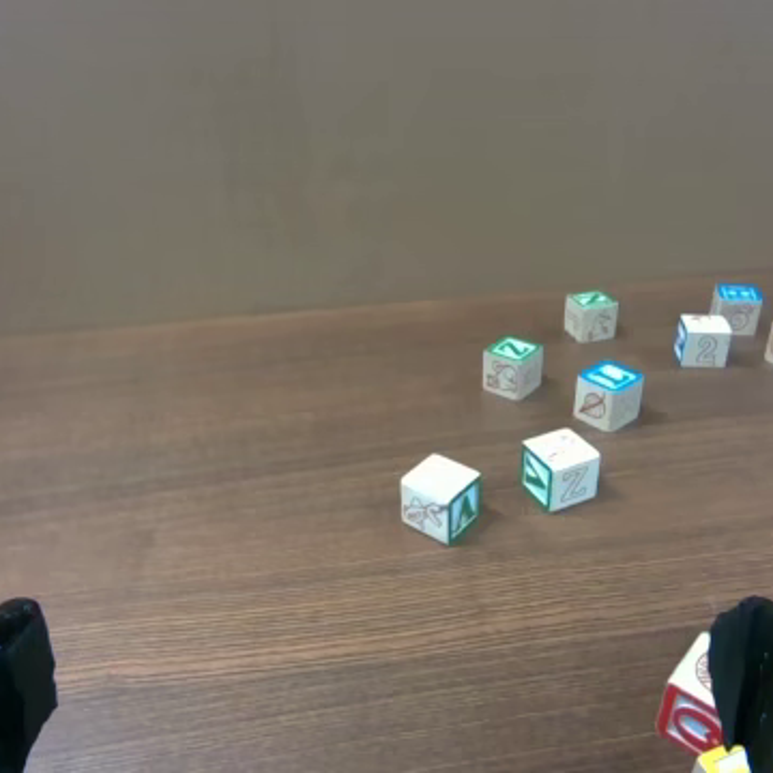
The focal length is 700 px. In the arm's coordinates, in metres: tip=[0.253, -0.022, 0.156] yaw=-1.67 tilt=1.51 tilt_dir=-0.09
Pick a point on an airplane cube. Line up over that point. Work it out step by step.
Airplane cube: pixel (557, 451)
Spot straight below the gripper: below the image
Gap right in the image: about 0.078 m
Gap up in the image: about 0.235 m
Image right, in the arm's axes = (cos(yaw), sin(yaw)) = (cos(-1.67), sin(-1.67)) = (-0.099, -0.995)
Image up, in the arm's axes = (-sin(yaw), cos(yaw)) = (0.995, -0.099)
Move = gap right * image right + gap up * image up = 0.078 * (-0.099, -0.995) + 0.235 * (0.995, -0.099) = (0.226, -0.101) m
Target = tip + move = (0.253, -0.022) + (0.226, -0.101) = (0.479, -0.123) m
Distance to move = sqrt(0.226^2 + (-0.101)^2) = 0.248 m
Lined up already (within 0.02 m)? 0.248 >= 0.02, so no
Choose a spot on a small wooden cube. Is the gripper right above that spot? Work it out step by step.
Small wooden cube: pixel (514, 357)
Spot straight below the gripper: below the image
Gap right in the image: about 0.072 m
Gap up in the image: about 0.345 m
Image right, in the arm's axes = (cos(yaw), sin(yaw)) = (cos(-1.67), sin(-1.67)) = (-0.099, -0.995)
Image up, in the arm's axes = (-sin(yaw), cos(yaw)) = (0.995, -0.099)
Move = gap right * image right + gap up * image up = 0.072 * (-0.099, -0.995) + 0.345 * (0.995, -0.099) = (0.336, -0.106) m
Target = tip + move = (0.253, -0.022) + (0.336, -0.106) = (0.589, -0.128) m
Distance to move = sqrt(0.336^2 + (-0.106)^2) = 0.352 m
Lined up (within 0.02 m)? 0.352 >= 0.02, so no
